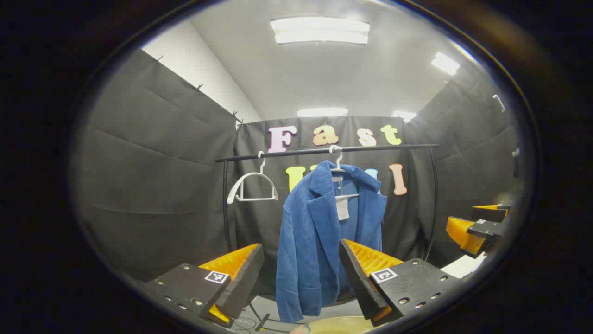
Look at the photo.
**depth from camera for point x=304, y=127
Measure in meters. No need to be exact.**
I'd estimate 1.40 meters.

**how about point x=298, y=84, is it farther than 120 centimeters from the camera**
yep

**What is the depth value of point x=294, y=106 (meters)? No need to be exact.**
Its depth is about 3.08 meters.

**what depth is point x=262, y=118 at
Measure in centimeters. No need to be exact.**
The camera is 348 centimeters from point x=262, y=118.

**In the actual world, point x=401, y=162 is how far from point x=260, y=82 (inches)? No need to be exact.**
Around 105 inches, point to point.

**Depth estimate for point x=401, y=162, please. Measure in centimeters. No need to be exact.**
Somewhere near 96 centimeters.

